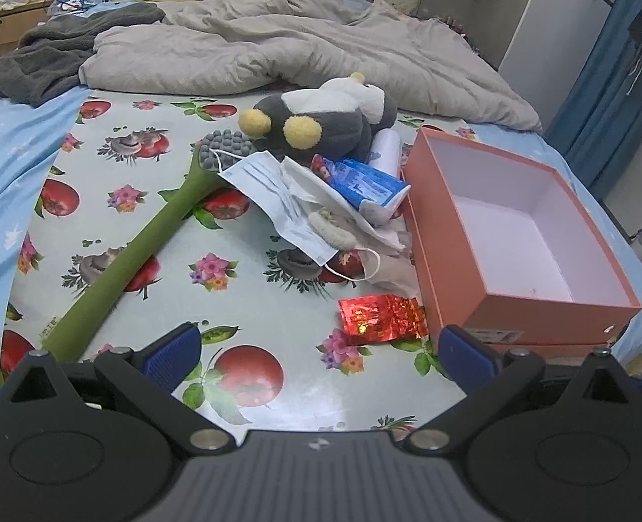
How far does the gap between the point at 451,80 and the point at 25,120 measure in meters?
1.080

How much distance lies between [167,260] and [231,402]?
19.3cm

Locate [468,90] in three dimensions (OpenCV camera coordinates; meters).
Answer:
(0.426, -0.485, 0.932)

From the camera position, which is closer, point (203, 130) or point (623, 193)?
point (203, 130)

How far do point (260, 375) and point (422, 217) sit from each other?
1.022 feet

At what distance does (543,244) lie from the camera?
627 mm

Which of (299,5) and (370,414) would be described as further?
(299,5)

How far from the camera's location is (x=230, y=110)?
0.668 m

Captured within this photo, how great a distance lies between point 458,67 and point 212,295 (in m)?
1.084

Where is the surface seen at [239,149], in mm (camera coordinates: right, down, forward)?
(-123, -165, 533)

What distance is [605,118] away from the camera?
174.9cm

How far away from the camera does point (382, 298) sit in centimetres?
43.6

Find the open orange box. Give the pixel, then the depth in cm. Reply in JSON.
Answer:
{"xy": [442, 228], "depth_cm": 45.1}

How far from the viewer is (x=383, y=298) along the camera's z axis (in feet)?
1.433

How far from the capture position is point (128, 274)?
383mm

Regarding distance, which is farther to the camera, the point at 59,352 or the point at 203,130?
the point at 203,130

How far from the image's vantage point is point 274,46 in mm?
699

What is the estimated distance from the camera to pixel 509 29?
1631mm
